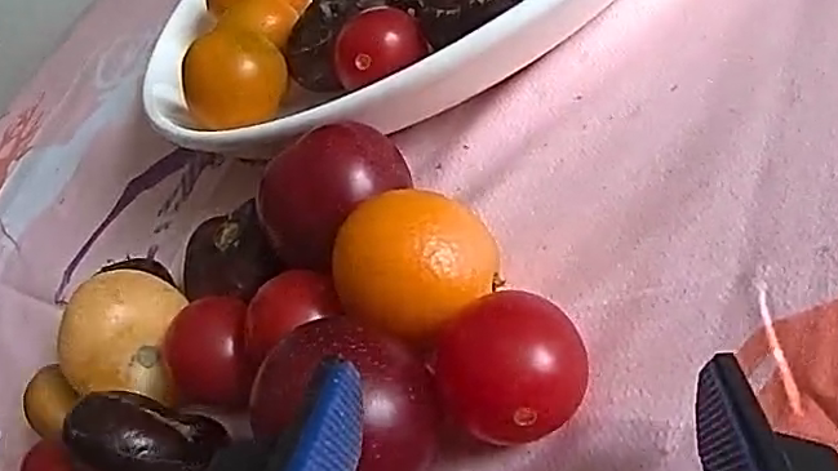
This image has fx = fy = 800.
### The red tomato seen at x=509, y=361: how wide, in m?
roughly 0.029 meters

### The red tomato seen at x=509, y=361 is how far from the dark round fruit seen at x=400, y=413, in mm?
roughly 22 millimeters

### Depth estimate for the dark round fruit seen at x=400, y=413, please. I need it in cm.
roughly 13.9 centimeters

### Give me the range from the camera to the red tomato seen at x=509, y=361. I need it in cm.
roughly 14.0 centimeters

